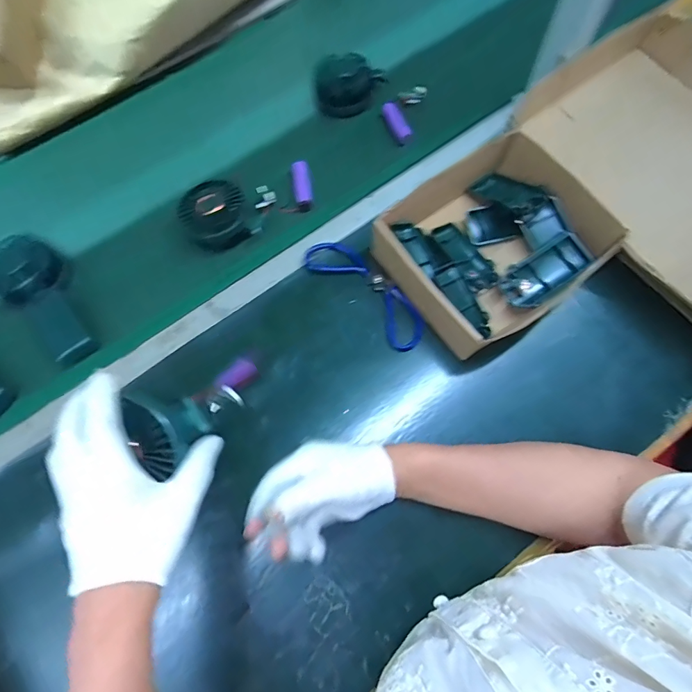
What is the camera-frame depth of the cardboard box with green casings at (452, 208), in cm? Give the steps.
Edges: (414, 306), (573, 176)
Physical span across the view ~ 23.3 cm
Apparent span = sqrt((573 - 414)**2 + (306 - 176)**2) = 205 px
Focal length ~ 420 px
Distance from the camera = focal length * physical span / apparent span = 420 * 23.3 / 205 = 47.7 cm
